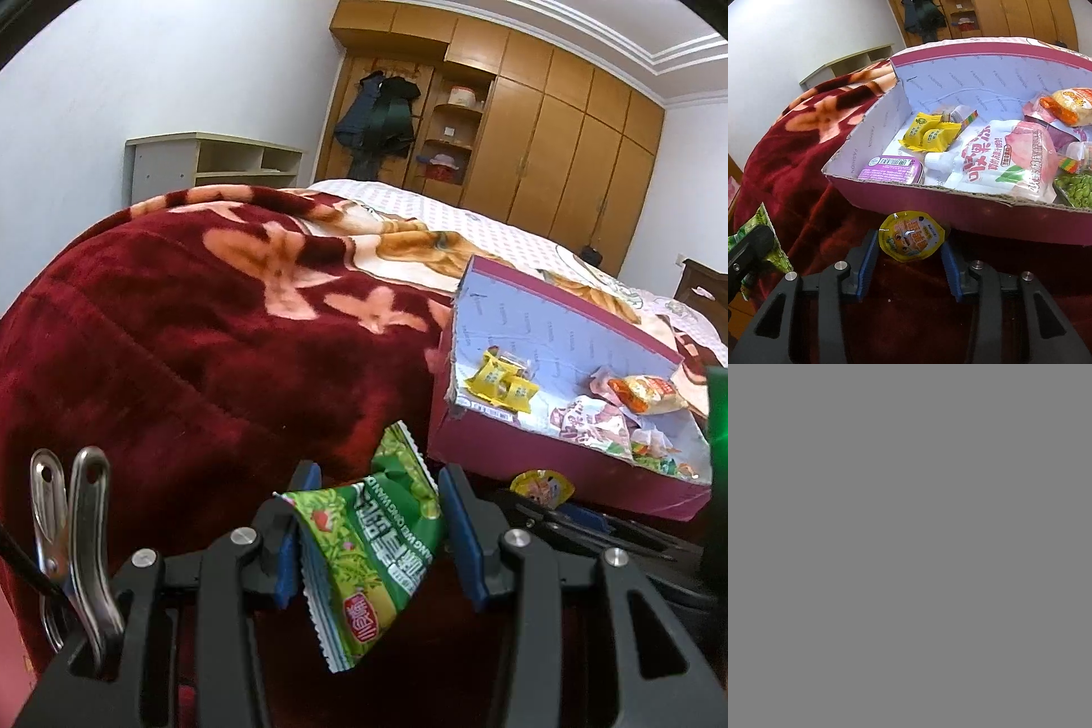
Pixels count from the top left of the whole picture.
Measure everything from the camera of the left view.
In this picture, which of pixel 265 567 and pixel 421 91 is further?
pixel 421 91

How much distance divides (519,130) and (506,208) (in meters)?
0.727

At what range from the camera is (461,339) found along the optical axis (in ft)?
1.083

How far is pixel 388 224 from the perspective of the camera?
1.921 ft

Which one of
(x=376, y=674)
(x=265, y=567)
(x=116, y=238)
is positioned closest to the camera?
(x=265, y=567)

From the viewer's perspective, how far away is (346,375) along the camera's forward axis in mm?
240

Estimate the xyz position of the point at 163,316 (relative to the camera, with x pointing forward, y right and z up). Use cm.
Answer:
(19.1, -12.7, 3.2)

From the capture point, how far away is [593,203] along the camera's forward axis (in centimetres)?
222.1

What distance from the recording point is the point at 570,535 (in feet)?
0.339

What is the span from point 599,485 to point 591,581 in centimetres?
15.9

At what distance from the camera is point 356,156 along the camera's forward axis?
289.6 cm

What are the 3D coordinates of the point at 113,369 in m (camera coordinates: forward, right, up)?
(0.151, -0.137, -0.001)

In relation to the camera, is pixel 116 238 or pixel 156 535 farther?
pixel 116 238

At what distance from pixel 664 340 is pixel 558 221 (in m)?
2.354

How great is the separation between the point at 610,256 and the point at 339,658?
11.051 feet

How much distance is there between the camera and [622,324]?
0.887ft

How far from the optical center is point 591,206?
87.94 inches
